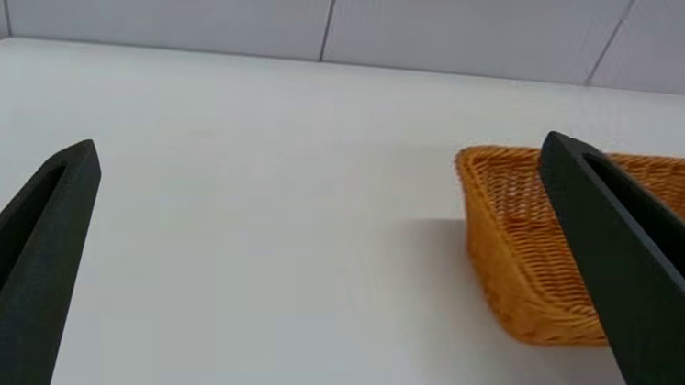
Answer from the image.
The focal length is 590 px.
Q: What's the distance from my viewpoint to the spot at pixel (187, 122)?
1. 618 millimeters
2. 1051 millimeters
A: 1
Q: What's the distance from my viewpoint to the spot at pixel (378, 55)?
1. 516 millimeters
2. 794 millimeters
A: 2
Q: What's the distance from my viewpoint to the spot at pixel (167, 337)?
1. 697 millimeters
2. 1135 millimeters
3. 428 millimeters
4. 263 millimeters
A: 3
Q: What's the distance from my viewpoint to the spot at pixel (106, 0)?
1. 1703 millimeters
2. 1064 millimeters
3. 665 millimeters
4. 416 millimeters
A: 3
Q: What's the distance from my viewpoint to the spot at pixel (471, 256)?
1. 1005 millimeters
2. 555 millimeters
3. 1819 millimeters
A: 2
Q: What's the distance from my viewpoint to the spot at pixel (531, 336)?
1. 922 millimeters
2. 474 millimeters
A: 2
